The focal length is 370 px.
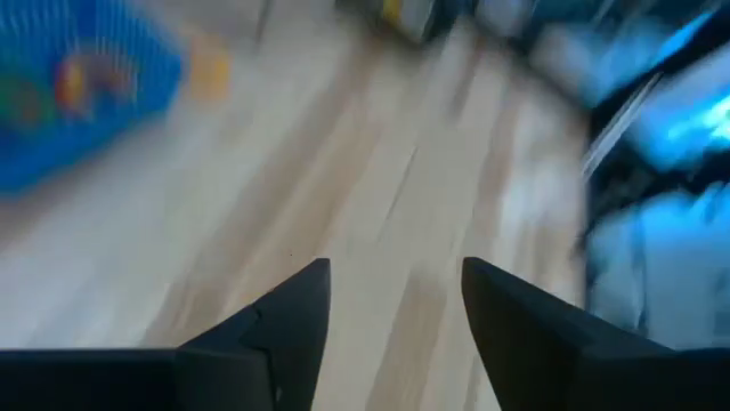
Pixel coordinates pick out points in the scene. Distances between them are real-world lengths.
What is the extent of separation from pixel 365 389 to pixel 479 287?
230 millimetres

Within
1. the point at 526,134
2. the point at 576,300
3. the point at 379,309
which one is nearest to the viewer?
the point at 379,309

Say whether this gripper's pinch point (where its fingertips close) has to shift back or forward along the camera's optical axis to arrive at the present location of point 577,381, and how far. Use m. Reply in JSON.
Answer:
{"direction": "back", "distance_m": 0.052}

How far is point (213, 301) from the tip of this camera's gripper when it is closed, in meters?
0.200

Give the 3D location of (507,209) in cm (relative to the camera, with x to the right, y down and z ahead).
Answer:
(16.8, 0.1, 44.4)

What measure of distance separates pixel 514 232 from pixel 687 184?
49.2 centimetres

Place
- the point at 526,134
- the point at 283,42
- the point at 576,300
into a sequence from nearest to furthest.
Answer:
the point at 283,42, the point at 576,300, the point at 526,134

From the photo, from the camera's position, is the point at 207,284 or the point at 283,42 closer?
the point at 207,284

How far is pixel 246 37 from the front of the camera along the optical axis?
14.45 inches

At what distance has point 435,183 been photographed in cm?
40.7

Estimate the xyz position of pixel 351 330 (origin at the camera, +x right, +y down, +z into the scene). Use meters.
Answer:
(-0.013, 0.099, 0.300)

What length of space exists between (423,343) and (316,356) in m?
0.260

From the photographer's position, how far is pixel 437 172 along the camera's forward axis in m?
0.415

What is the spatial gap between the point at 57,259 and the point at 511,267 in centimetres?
40.0

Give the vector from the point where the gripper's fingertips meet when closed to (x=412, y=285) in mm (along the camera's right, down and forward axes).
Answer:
(31, 52, 232)

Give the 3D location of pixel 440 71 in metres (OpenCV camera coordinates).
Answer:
(0.098, -0.183, 0.492)

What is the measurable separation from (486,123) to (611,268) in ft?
0.860

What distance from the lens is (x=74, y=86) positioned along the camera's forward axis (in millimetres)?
263

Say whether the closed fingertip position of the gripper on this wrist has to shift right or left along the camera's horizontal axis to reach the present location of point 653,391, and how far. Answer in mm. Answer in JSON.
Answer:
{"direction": "right", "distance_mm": 25}

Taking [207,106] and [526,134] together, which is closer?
[207,106]

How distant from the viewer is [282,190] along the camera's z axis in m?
0.320

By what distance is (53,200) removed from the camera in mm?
242

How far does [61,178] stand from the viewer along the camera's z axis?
24.9 cm

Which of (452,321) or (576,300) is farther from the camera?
(576,300)

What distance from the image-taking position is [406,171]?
1.293 feet

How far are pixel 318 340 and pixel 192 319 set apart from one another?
0.201m

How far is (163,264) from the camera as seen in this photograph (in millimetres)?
257
